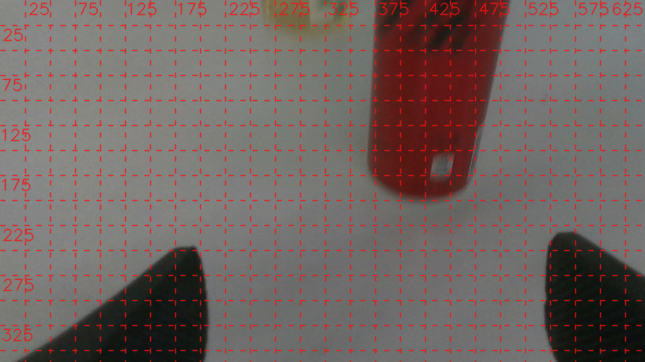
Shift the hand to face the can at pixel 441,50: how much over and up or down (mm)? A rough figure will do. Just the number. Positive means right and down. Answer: [+29, -23]
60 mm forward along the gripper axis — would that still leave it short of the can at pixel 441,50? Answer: yes
